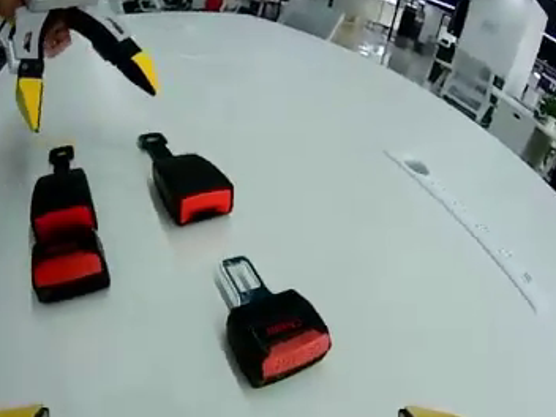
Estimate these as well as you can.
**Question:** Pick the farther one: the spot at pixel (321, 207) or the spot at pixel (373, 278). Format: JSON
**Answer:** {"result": "spot at pixel (321, 207)"}

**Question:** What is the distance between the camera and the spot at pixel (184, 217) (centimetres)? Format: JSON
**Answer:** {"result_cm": 25.4}

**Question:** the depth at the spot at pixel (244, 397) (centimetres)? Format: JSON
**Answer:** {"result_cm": 16.6}

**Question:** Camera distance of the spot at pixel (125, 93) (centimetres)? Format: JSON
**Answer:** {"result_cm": 49.5}

